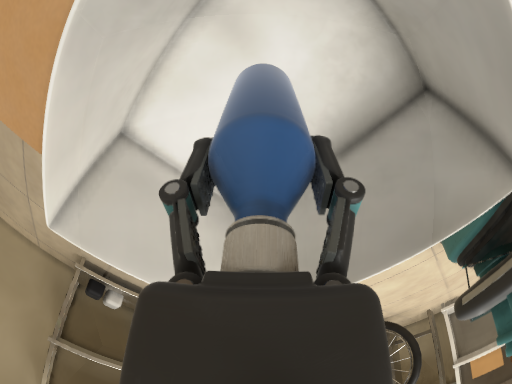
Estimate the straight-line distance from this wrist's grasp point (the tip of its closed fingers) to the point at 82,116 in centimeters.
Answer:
19.9

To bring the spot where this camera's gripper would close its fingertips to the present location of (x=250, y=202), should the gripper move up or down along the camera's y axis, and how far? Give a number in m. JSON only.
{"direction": "down", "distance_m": 0.022}

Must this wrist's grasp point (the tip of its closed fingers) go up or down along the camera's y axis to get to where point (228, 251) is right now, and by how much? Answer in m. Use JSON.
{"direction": "down", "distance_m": 0.038}

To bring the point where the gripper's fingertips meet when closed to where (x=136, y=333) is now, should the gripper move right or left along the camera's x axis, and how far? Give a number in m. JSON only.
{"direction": "left", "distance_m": 0.035}

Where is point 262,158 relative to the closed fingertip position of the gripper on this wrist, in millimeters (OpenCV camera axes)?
(-1, 3, -40)

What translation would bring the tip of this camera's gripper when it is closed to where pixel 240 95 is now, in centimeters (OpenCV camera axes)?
(-1.4, -4.3, -0.1)

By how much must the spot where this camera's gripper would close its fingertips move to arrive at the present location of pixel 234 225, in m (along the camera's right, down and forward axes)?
(-0.012, 0.030, -0.053)

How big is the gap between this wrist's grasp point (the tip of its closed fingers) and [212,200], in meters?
0.380

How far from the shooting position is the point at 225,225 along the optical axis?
48.6 centimetres

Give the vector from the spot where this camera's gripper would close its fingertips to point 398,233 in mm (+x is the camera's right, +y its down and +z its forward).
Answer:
(181, 71, 115)

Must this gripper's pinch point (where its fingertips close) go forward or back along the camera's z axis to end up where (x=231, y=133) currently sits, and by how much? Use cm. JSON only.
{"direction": "back", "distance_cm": 3.2}

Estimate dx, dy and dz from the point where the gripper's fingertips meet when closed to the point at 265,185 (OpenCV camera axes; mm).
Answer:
(0, 15, -44)

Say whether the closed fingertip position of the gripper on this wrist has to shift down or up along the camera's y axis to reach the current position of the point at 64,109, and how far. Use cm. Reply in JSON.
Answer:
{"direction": "up", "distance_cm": 5.2}

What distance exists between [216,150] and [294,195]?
4.3 cm

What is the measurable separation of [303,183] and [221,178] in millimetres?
39

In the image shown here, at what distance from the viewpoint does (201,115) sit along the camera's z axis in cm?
38.5

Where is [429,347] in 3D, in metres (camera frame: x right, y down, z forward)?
(1.861, 1.668, 1.512)

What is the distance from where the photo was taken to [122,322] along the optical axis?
112.1 cm

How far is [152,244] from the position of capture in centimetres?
34.3

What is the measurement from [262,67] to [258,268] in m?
0.176
